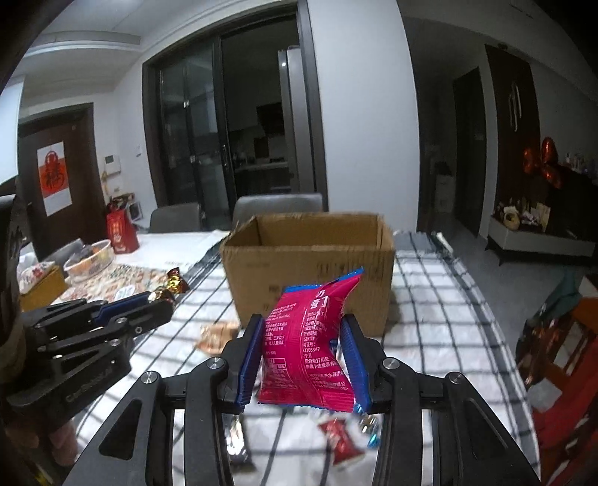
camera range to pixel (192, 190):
71 inches
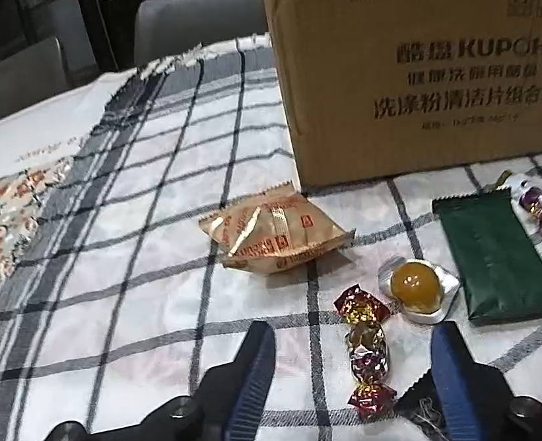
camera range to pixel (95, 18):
54 inches
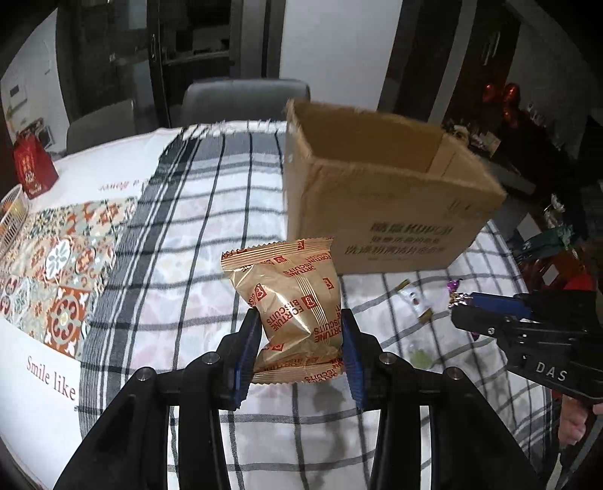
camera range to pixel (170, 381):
3 inches
